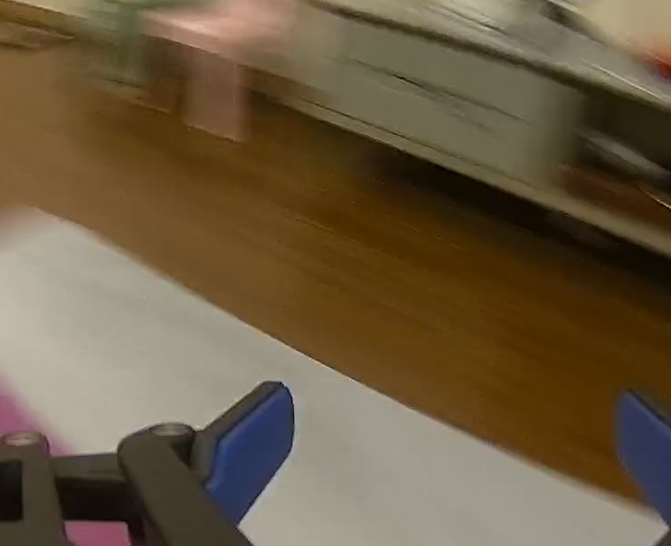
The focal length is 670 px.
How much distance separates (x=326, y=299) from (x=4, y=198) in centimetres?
83.1

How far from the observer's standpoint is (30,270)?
472 mm

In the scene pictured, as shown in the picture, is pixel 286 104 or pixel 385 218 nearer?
pixel 385 218

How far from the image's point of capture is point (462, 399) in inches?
42.39

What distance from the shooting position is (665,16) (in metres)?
1.341

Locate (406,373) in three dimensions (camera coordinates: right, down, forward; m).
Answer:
(0.116, 0.167, 1.119)

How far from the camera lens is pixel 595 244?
152.9 centimetres

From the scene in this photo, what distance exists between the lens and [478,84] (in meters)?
1.331

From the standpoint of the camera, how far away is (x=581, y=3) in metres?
1.444

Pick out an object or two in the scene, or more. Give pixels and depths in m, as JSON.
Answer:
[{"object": "grey table", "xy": [415, 471], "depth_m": 0.350}]

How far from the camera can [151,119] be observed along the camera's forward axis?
191.7cm

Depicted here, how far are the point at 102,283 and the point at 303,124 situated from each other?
1565 mm

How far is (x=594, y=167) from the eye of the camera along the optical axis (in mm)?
1338

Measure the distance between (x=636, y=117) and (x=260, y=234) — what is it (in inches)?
34.82

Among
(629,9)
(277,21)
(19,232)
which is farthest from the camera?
(277,21)

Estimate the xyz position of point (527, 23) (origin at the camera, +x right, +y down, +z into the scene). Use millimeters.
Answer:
(393, -531, 1323)

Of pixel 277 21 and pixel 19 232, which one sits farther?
pixel 277 21

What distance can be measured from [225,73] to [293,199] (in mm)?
494
